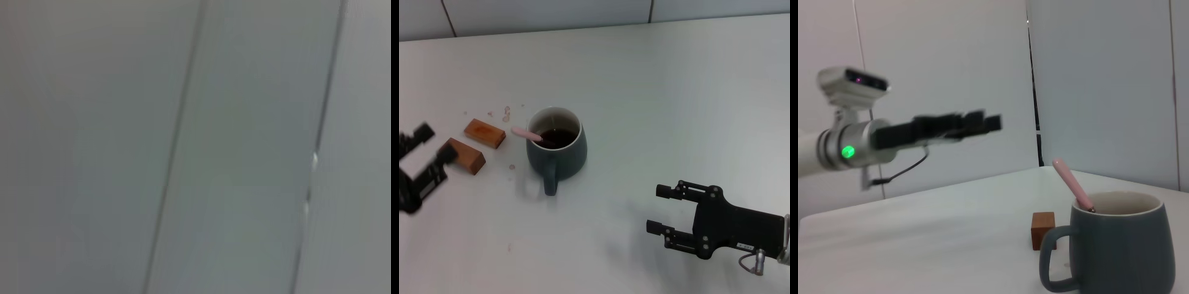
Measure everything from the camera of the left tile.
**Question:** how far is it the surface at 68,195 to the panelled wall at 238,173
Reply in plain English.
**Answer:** I'd say 13.4 in.

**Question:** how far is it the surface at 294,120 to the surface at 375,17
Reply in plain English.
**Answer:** I'd say 9.7 in.

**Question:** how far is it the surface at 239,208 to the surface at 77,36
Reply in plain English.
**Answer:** I'd say 15.9 in.

